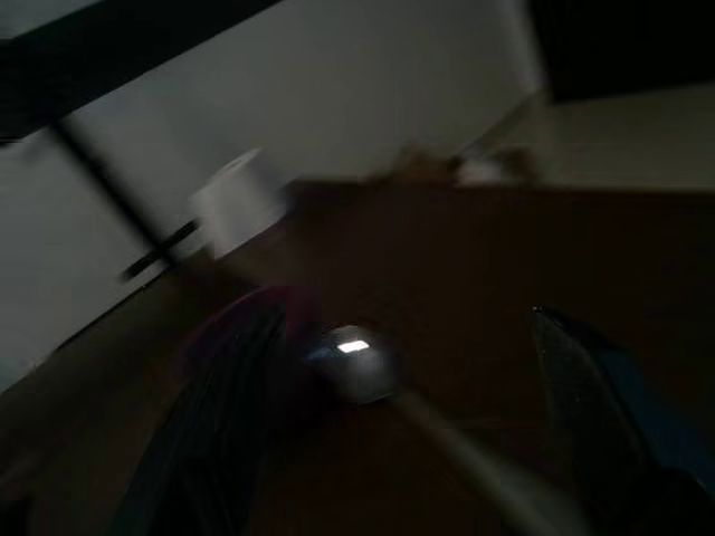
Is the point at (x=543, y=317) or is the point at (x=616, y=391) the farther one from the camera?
the point at (x=543, y=317)
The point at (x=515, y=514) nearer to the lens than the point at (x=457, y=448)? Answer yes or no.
yes
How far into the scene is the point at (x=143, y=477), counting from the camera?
approx. 6.4 cm
